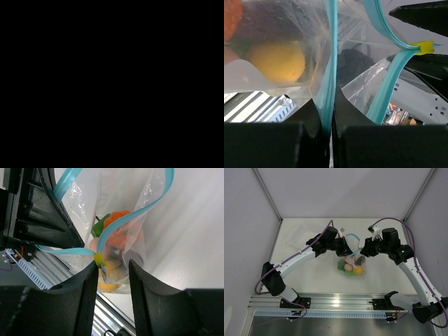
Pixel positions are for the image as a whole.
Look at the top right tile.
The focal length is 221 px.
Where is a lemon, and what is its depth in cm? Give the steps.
Location: (276, 62)
Opposite edges: (252, 63), (305, 61)
Span in the image = √((305 - 252)² + (63 - 61)²) = 53 px
True span ≈ 4.3 cm
Depth = focal length · true span / span in the image = 221 · 4.3 / 53 = 17.9 cm
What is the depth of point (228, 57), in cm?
18.2
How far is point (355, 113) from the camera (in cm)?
9.0
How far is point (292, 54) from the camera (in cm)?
18.3
